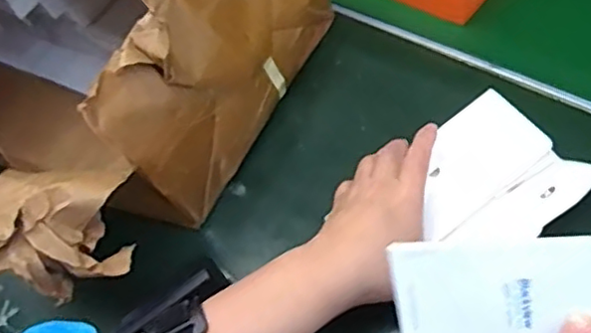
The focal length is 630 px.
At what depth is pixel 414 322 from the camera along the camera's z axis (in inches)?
12.35

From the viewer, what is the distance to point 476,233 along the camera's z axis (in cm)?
44.5

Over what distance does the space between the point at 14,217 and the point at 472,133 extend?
1.051ft

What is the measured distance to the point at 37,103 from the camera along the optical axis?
24.53 inches

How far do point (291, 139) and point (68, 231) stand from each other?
196mm

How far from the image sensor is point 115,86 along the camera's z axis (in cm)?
42.2

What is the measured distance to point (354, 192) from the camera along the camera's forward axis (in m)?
0.44

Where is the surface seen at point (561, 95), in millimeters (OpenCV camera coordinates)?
(225, -59, 500)

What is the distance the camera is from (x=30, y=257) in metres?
0.43

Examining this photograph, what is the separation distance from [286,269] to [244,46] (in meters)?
0.18

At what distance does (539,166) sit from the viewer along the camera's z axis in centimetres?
44.9

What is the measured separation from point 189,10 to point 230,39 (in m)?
0.04

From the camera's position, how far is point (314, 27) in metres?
0.57

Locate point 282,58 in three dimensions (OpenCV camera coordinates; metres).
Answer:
(-0.009, -0.092, 0.530)

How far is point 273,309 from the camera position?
401 mm

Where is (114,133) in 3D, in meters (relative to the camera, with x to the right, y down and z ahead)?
(-0.112, -0.023, 0.423)
